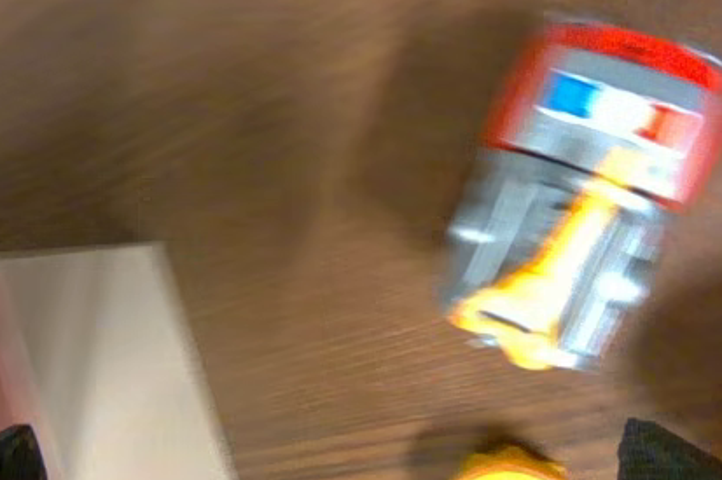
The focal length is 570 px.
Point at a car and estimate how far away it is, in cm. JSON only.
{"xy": [609, 123], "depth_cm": 13.9}
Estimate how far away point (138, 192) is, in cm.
27.8
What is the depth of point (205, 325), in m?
0.27
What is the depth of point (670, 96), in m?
0.14
